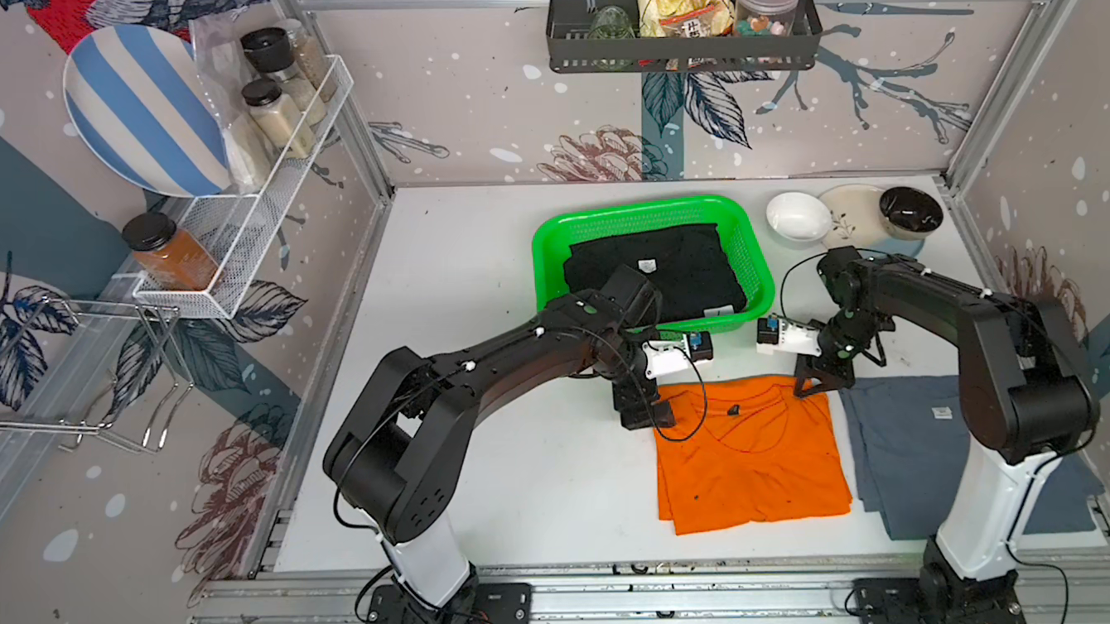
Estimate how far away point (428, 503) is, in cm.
48.1
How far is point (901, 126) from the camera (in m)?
1.224
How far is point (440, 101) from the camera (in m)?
1.139
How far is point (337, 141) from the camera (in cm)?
112.3
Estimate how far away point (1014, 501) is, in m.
0.571
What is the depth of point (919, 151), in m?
1.253
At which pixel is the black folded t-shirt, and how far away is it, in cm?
(687, 273), 107.6 cm
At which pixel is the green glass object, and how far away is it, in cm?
(612, 20), 91.6 cm
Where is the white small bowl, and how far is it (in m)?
(798, 216), 1.130 m
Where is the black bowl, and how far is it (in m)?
(907, 213), 1.130 m
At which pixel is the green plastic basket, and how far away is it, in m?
(552, 239), 1.031 m
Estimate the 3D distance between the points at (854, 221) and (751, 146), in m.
0.258
